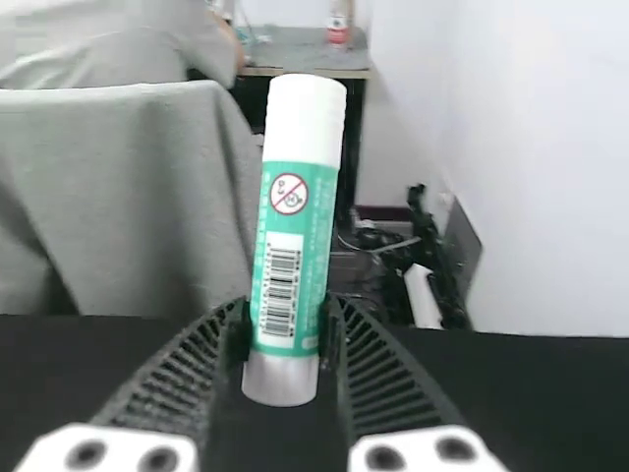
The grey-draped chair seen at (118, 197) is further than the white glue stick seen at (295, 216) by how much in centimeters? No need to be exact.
44 cm.
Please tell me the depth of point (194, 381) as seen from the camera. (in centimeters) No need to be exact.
10 cm.
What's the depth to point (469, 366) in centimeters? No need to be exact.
49 cm.
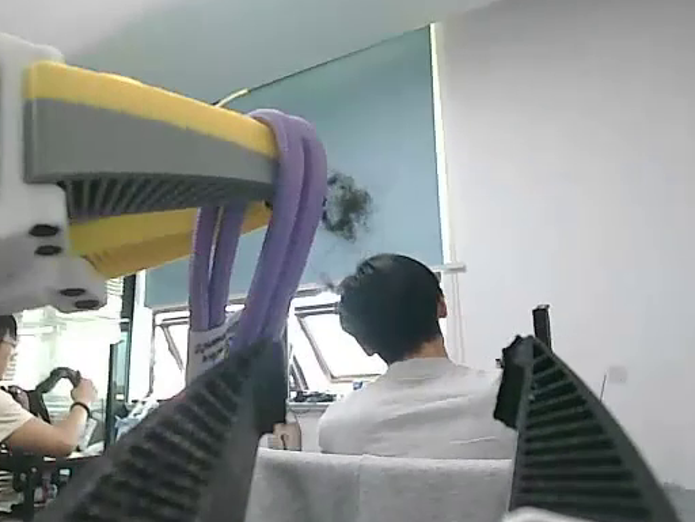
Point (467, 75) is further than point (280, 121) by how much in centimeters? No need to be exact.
237 cm.
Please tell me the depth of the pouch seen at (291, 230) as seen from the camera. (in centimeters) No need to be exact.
15 cm.
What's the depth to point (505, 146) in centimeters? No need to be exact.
234 cm.
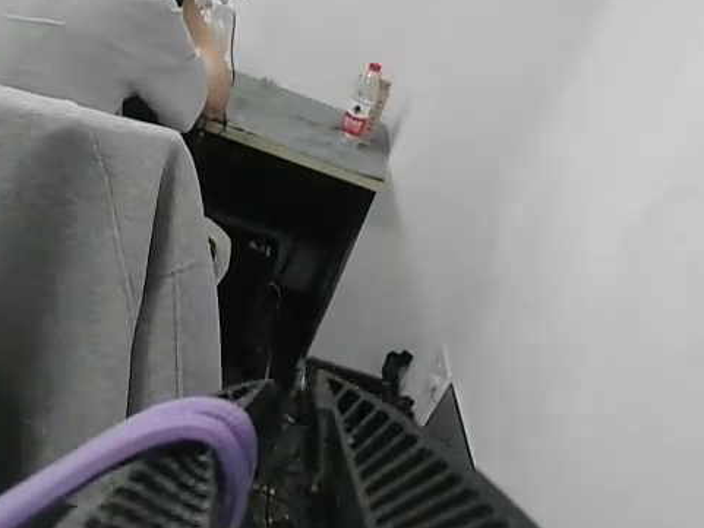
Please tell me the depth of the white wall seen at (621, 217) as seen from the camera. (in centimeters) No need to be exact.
101 cm.
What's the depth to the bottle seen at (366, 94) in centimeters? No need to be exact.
193 cm.
